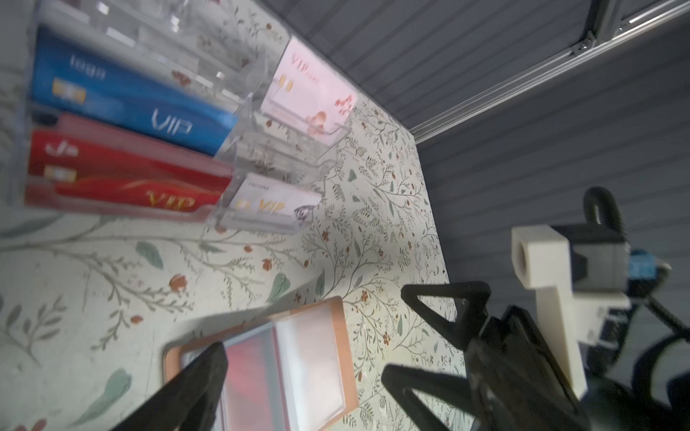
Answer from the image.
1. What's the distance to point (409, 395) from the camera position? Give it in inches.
Close to 5.9 inches.
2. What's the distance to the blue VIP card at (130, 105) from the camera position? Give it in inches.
Close to 5.4 inches.
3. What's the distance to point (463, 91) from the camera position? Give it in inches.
Close to 26.3 inches.
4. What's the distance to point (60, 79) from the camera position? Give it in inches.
Close to 4.6 inches.
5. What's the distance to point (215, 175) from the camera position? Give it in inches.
Close to 6.7 inches.
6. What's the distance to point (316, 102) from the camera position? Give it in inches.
Close to 8.7 inches.
